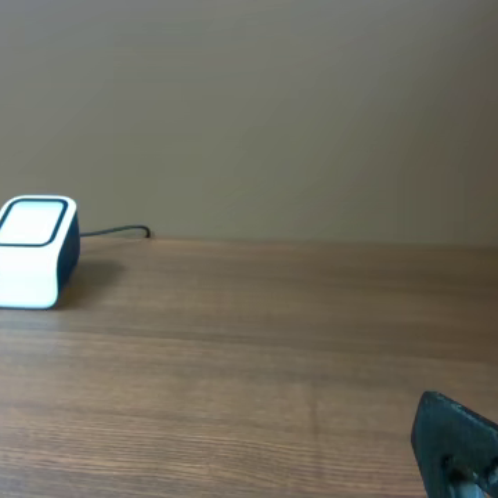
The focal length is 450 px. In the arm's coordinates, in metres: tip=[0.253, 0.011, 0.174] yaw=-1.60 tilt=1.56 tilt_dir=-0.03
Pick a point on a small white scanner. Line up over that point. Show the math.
Small white scanner: at (28, 251)
Where the gripper would land: below the image
Offset right in the image ≈ -0.181 m
Offset up in the image ≈ 0.351 m
Image right, in the arm's axes = (cos(yaw), sin(yaw)) = (cos(-1.60), sin(-1.60)) = (-0.029, -1.000)
Image up, in the arm's axes = (-sin(yaw), cos(yaw)) = (1.000, -0.029)
Move = offset right · image right + offset up · image up = -0.181 · (-0.029, -1.000) + 0.351 · (1.000, -0.029) = (0.356, 0.171) m
Goal = tip + move = (0.253, 0.011) + (0.356, 0.171) = (0.609, 0.182) m
Length of the move = √(0.356² + 0.171²) = 0.395 m
Lined up already (within 0.02 m)? 0.395 ≥ 0.02, so no
